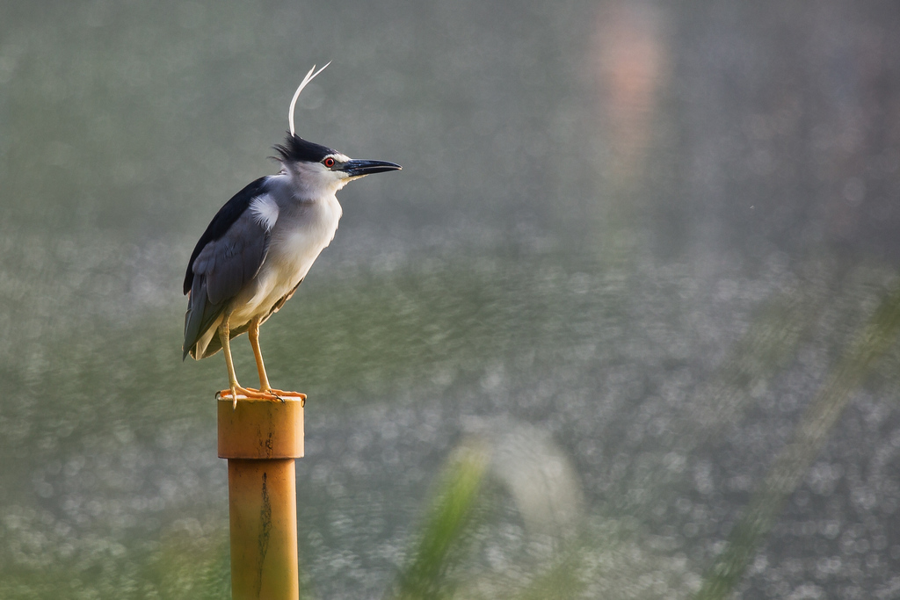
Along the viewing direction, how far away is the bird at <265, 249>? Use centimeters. 186.1 cm.
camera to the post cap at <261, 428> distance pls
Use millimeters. 1388 mm.
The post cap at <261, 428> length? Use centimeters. 9.8 cm.
